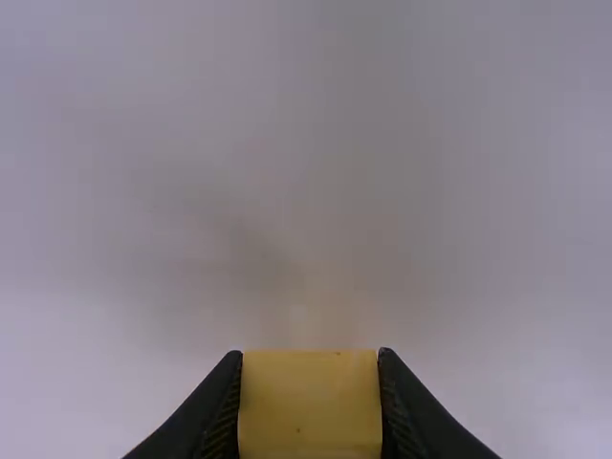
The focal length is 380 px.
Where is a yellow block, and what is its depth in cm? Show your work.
Pixel: (309, 404)
Edge pixels: (240, 404), (380, 404)
Size in the image = 380 − 240 = 140 px
Real size ≈ 3.1 cm
Distance = focal length × real size ÷ size in the image = 380 × 3.1 ÷ 140 = 8.4 cm
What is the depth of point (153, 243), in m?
0.113
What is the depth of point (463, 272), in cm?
10.9
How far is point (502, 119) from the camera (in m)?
0.087
